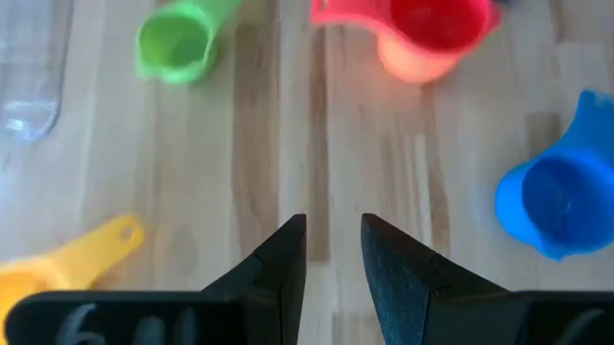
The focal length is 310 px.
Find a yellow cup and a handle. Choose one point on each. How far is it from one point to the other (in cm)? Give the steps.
Yellow cup: pixel (64, 269), depth ≈ 22.8 cm
Handle: pixel (83, 259), depth ≈ 23.2 cm
Offset in the image plane ≈ 1.3 cm
Depth offset = 23.2 - 22.8 = 0.4 cm
Straight-line distance = sqrt(offset in the image plane^2 + depth offset^2) = sqrt(1.3^2 + 0.4^2) = 1.4 cm
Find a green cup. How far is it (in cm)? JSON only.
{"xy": [177, 34], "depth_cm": 28.5}
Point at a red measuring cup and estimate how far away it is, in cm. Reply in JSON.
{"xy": [429, 32], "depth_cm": 28.8}
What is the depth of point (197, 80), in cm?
29.6
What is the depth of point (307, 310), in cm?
25.9
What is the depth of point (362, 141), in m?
0.283
